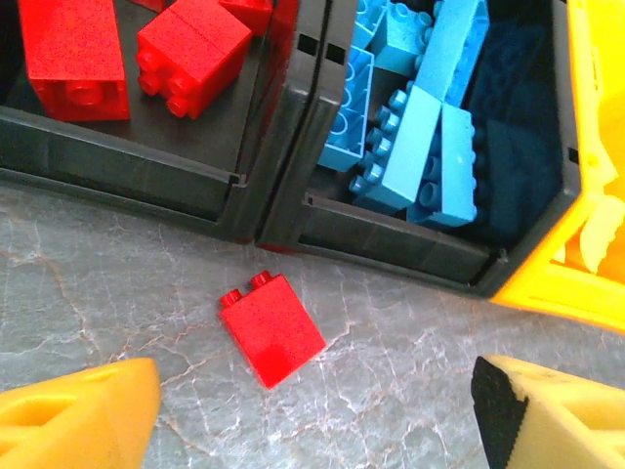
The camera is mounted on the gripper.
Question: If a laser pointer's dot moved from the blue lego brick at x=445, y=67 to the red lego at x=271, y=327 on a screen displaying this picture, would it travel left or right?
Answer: Left

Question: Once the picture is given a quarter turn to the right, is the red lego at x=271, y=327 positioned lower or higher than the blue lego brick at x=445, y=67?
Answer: Higher

